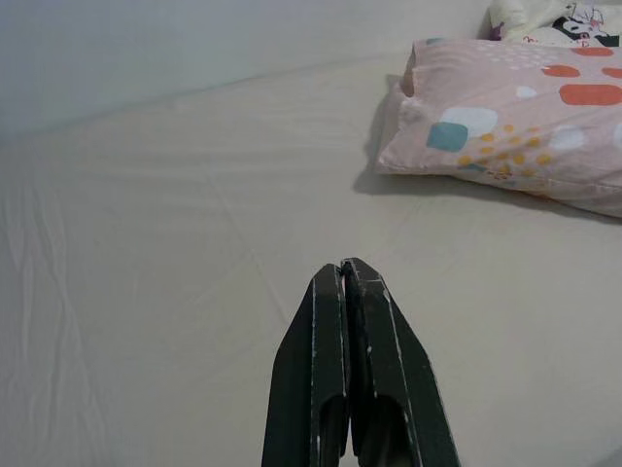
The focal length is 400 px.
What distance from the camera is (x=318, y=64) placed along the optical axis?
2.924 ft

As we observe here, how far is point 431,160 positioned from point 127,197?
1.440 feet

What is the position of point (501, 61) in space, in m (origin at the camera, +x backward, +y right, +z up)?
(-0.591, 0.275, 0.252)

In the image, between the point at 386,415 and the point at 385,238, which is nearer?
the point at 386,415

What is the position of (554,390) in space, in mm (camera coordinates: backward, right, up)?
(-412, 247, -165)

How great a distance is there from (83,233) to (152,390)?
0.259 meters

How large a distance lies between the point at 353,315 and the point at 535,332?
0.447m

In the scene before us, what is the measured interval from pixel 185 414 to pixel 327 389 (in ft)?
1.258

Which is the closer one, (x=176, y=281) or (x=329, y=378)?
(x=329, y=378)

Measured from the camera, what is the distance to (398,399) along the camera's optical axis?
65 mm

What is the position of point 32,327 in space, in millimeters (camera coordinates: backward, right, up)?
(-452, -324, -109)

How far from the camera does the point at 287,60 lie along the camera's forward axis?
861 millimetres

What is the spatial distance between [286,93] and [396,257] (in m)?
0.459

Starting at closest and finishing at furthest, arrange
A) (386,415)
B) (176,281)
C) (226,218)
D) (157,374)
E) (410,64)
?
(386,415), (157,374), (176,281), (226,218), (410,64)

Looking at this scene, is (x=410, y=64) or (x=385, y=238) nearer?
(x=385, y=238)

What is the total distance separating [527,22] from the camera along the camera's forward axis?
984 millimetres

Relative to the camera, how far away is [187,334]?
44.8 centimetres

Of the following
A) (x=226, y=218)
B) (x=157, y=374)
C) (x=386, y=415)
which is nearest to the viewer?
(x=386, y=415)

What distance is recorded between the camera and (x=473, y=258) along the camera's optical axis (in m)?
0.509

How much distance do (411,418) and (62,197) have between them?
0.665 meters

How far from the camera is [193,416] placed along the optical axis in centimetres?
39.1

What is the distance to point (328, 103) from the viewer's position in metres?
0.782

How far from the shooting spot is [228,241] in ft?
1.761
